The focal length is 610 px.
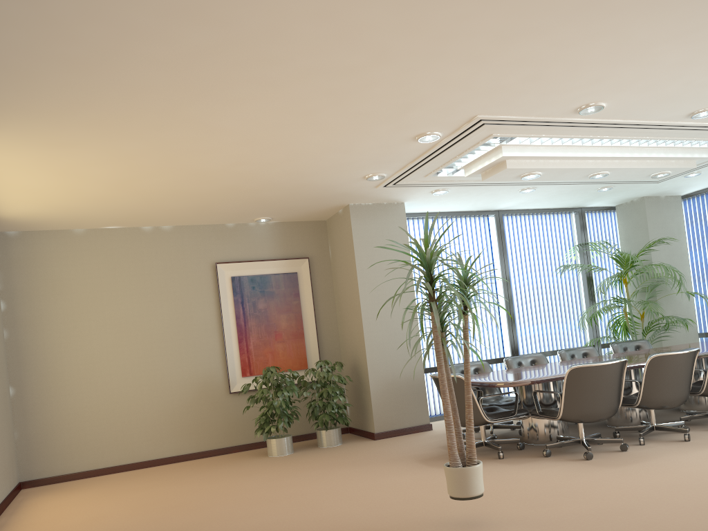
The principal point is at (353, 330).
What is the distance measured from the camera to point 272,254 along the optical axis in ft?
27.5

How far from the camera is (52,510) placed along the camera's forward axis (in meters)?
5.83

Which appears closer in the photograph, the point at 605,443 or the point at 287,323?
the point at 605,443

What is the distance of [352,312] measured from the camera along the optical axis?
319 inches

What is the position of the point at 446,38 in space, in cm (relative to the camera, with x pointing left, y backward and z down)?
(-56, -369, -177)

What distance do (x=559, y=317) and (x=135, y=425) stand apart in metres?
6.60

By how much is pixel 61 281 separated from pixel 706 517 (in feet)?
23.0

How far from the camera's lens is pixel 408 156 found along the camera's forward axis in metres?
6.05

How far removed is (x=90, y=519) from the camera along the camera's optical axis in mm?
5302

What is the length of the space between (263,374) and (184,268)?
1881mm

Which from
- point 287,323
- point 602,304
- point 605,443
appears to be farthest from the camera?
point 602,304

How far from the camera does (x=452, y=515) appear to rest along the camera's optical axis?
424 centimetres

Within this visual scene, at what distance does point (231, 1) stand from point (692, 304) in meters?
9.22

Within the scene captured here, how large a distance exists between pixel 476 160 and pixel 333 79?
2.76 metres

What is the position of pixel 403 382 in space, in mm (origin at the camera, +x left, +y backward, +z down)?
(-645, -7954, 674)

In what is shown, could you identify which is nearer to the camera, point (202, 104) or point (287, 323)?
point (202, 104)

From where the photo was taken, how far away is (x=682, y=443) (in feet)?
18.5

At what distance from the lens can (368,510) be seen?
4599 mm

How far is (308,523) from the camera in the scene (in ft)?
14.5

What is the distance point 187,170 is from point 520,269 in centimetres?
577

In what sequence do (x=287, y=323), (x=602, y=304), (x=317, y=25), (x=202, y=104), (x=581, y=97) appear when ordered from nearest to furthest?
(x=317, y=25)
(x=202, y=104)
(x=581, y=97)
(x=287, y=323)
(x=602, y=304)

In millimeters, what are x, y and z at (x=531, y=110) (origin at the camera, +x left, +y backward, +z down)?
(-1490, -5121, -1849)

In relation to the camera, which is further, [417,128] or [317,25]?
[417,128]
